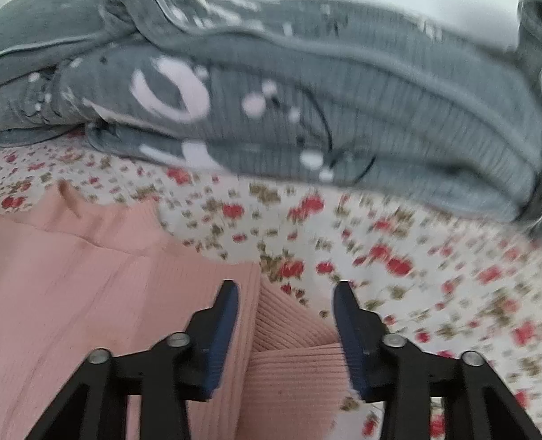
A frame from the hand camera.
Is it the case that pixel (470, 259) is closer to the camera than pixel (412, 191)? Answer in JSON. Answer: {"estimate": true}
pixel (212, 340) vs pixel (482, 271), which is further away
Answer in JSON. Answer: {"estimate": "pixel (482, 271)"}
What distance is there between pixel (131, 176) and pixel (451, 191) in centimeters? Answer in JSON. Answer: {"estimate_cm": 35.6}
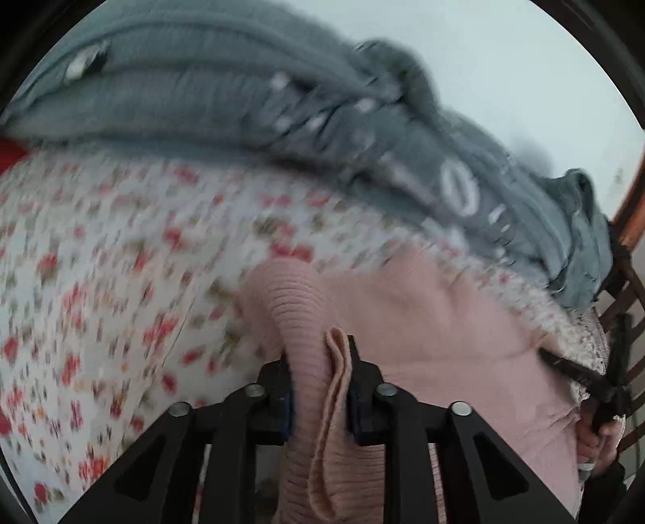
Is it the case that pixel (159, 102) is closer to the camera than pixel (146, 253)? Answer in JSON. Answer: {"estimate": false}
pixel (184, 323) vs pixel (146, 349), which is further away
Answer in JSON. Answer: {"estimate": "pixel (184, 323)"}
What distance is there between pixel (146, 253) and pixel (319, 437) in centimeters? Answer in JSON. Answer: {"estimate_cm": 16.4}
